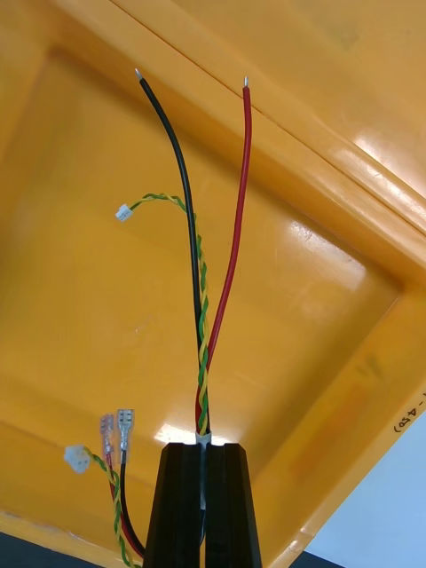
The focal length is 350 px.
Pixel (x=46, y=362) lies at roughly 10.6 inches from the camera.
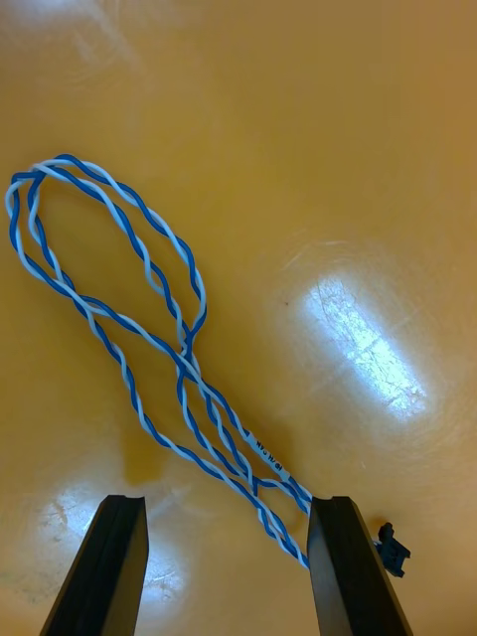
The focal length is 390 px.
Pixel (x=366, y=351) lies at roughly 4.2 inches from the camera.
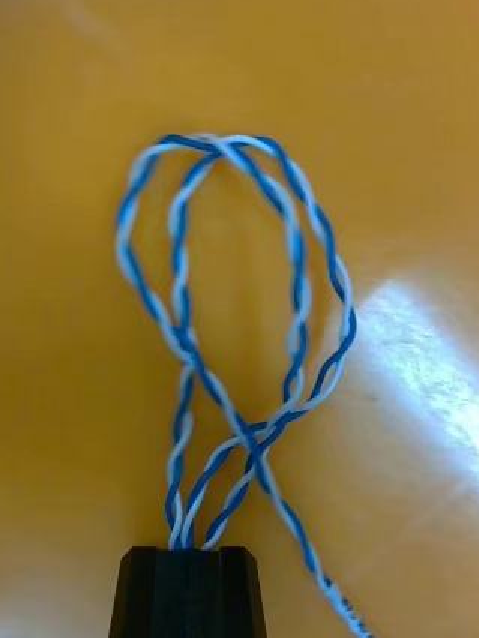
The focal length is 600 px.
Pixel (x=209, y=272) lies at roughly 3.9 inches from the camera.
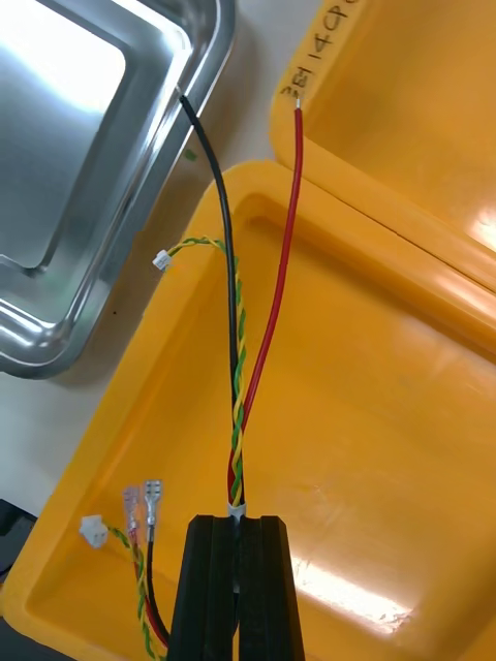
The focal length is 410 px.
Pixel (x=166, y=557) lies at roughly 12.1 inches from the camera.
